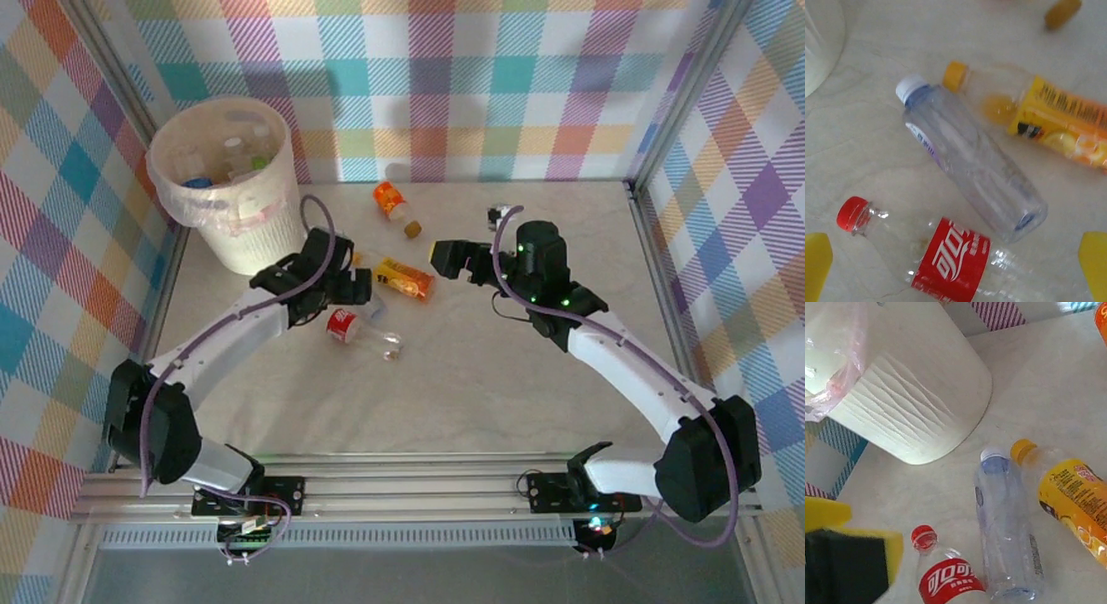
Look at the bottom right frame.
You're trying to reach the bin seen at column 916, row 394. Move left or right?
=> Should be left.
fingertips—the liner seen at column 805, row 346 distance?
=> I'd put it at 370 millimetres.
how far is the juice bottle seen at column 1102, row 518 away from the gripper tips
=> Looks like 236 millimetres.
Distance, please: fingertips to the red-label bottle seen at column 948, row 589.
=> About 286 millimetres from the red-label bottle seen at column 948, row 589.
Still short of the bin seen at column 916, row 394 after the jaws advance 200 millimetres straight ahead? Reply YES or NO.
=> YES
